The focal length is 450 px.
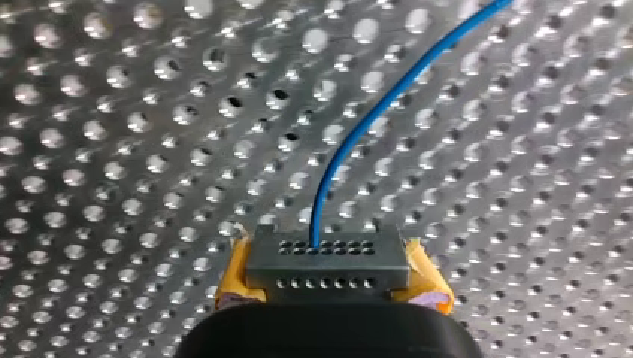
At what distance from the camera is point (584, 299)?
25.0 cm

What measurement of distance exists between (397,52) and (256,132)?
6.8 cm

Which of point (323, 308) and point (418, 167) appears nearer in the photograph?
point (323, 308)

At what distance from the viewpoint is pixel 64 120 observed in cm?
19.2

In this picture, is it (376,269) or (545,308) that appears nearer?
(376,269)

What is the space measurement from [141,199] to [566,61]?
19.4 centimetres

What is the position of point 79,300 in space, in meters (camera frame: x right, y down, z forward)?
(-0.130, 0.060, 0.247)

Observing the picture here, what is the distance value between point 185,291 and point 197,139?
0.302 ft

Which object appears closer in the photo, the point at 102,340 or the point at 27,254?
the point at 27,254

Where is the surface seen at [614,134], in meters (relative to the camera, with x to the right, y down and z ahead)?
(0.130, -0.025, 0.199)

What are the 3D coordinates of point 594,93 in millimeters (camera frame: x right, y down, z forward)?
(115, -41, 188)

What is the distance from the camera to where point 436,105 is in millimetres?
190

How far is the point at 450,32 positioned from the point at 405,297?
0.109 meters

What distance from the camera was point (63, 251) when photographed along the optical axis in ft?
0.749

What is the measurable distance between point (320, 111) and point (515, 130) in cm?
8.6

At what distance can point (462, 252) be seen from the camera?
231 mm

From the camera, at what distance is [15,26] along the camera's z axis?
172mm

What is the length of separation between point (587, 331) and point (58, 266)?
295 mm

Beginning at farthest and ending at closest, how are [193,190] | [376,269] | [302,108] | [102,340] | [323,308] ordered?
[102,340] → [193,190] → [302,108] → [376,269] → [323,308]

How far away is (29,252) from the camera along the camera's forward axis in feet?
0.750

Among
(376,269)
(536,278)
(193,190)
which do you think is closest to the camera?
(376,269)

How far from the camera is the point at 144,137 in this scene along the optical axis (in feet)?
0.645

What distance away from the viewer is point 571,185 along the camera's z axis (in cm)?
21.1
